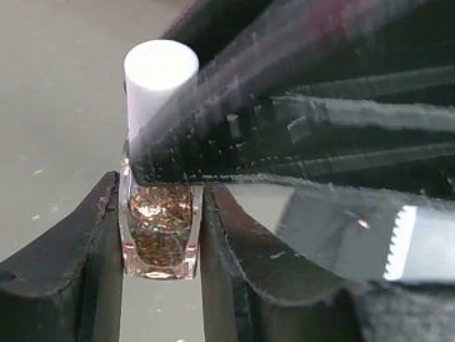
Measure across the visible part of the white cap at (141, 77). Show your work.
True span ≈ 1.3 cm
Edge pixels: (124, 60), (166, 101)
Apparent span = sqrt((166 - 124)^2 + (101 - 60)^2) = 59 px
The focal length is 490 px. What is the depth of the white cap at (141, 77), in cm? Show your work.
Distance from the camera = focal length * true span / apparent span = 490 * 1.3 / 59 = 10.8 cm
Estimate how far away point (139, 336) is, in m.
0.383
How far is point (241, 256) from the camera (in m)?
0.085
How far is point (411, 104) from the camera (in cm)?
8.0
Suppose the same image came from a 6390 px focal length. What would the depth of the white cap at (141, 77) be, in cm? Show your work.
Distance from the camera = focal length * true span / apparent span = 6390 * 1.3 / 59 = 140.8 cm
